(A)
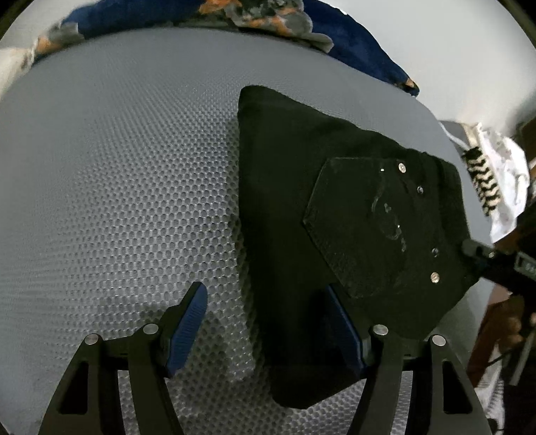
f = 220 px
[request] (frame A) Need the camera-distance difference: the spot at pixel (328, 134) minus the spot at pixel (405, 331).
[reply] About 0.055 m.
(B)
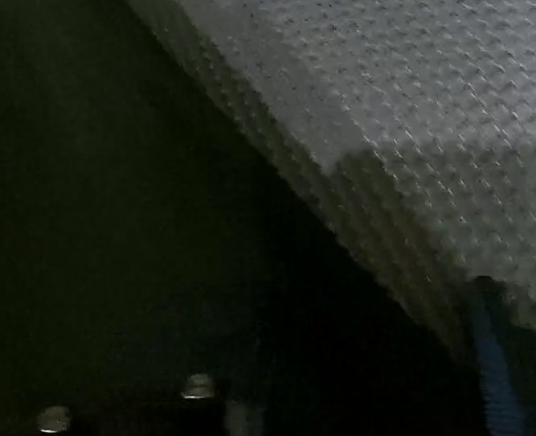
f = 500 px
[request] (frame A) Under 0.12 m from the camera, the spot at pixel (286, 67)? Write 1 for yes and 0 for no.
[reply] 0
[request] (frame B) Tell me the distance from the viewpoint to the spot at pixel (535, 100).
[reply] About 0.114 m.
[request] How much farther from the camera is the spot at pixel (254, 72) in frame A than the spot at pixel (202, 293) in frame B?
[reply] 0.112 m.
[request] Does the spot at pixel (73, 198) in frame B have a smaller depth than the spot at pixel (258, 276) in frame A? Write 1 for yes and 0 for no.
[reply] 0
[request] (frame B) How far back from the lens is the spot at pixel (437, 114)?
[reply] About 0.126 m.
